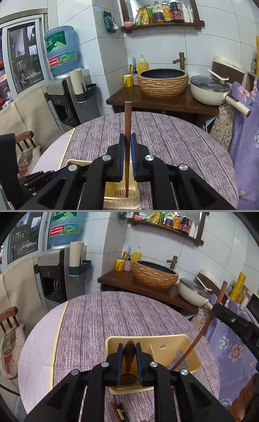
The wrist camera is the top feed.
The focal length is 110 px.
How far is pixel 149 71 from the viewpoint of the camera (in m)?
0.870

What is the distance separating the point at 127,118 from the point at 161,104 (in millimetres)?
539

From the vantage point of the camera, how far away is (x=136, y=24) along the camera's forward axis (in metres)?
0.754

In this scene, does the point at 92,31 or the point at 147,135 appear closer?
the point at 147,135

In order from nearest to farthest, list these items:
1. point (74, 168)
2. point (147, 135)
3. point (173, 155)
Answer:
point (74, 168) → point (173, 155) → point (147, 135)

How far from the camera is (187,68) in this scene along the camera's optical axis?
2.786 ft

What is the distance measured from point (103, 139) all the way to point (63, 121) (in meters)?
0.692

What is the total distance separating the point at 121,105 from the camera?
0.757 m

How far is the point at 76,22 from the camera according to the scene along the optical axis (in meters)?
0.636

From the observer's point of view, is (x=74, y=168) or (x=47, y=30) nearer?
(x=74, y=168)

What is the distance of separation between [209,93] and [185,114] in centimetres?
22.0

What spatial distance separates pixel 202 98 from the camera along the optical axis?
0.521 m

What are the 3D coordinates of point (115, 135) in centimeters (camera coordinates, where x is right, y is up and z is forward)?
(-6.2, -12.7, 45.3)

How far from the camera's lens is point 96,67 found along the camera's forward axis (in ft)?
2.571

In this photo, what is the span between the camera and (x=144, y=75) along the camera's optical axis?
0.836 meters

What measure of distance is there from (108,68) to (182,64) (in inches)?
23.48

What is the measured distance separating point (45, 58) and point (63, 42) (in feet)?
1.115

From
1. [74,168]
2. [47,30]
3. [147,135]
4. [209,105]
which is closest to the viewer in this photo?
[74,168]

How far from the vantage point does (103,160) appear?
7.0 cm

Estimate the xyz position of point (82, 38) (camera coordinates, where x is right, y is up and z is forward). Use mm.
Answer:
(-363, 526, 695)

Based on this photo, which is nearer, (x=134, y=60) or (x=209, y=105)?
(x=209, y=105)

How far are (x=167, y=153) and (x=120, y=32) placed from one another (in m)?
1.037

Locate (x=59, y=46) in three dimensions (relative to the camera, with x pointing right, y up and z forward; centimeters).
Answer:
(-48.5, 41.2, 57.2)
